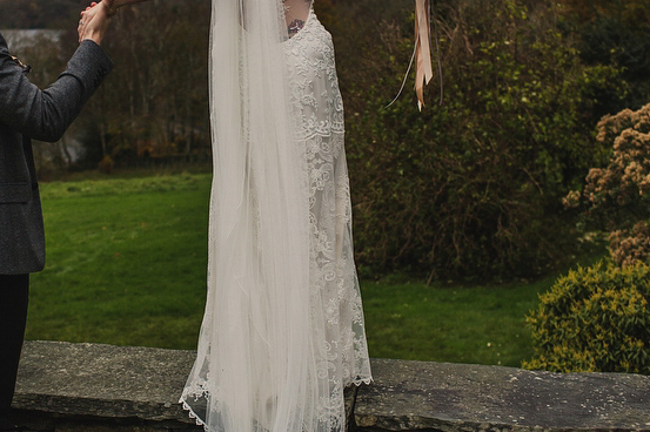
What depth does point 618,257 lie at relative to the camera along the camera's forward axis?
6.09m

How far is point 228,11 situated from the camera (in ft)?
9.23

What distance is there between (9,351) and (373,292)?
5.69 m

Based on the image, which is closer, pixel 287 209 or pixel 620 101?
pixel 287 209

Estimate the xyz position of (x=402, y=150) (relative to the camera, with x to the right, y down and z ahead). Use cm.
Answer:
(76, -65, 796)

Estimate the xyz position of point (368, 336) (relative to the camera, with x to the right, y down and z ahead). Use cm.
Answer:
(35, 98, 672)

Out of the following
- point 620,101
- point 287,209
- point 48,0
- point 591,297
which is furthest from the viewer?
point 48,0

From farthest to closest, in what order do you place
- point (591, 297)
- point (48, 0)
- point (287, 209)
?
point (48, 0)
point (591, 297)
point (287, 209)

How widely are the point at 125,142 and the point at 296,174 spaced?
75.9ft

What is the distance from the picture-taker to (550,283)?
8.33 m

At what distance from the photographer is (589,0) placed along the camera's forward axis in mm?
20136

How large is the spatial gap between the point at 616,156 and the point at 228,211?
403cm

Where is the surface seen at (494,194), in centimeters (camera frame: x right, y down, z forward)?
(164, -22, 800)

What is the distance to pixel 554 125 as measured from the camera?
26.6 ft

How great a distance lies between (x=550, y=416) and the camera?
2888mm

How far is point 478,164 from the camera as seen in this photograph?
7928 millimetres

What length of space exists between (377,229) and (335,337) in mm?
5498

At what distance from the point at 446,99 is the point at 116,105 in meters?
18.8

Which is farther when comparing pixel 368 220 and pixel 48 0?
pixel 48 0

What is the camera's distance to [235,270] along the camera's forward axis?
9.39 ft

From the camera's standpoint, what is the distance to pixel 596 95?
11682 millimetres

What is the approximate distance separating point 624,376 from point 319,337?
1.28 meters

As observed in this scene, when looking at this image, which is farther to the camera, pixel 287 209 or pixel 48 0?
pixel 48 0
